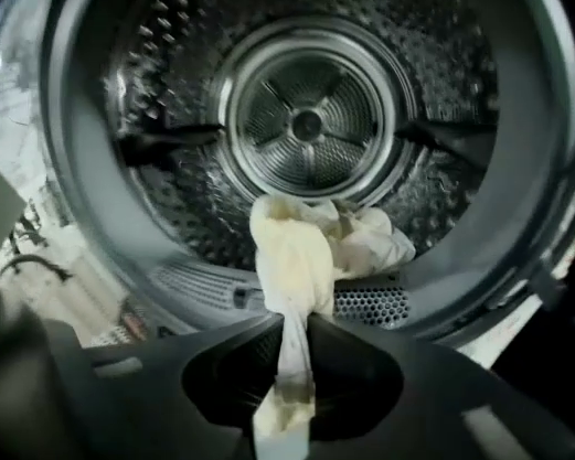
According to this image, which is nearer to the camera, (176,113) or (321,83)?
(176,113)

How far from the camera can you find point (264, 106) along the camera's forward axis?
1.398ft

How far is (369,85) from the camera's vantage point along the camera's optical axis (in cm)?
33.0

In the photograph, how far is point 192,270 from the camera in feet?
0.650

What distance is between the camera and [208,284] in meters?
0.191

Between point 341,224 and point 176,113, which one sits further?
point 176,113

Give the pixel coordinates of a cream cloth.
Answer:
[302,248]

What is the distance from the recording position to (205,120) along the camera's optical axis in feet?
1.331

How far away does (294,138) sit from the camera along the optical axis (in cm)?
45.7

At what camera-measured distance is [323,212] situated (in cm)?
17.4

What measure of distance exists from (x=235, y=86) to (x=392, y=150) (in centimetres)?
47.4

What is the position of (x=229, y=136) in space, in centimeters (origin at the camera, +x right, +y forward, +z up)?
(-17.6, 45.5, 27.9)

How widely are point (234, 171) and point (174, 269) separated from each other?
1.189 feet

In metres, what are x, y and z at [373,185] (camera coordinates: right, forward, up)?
(0.241, 0.431, 0.127)

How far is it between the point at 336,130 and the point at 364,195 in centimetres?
20.4

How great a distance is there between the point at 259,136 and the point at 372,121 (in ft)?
1.060

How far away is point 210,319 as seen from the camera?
7.15 inches

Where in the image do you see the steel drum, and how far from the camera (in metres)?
[305,121], 0.430 metres

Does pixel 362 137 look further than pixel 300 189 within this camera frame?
No
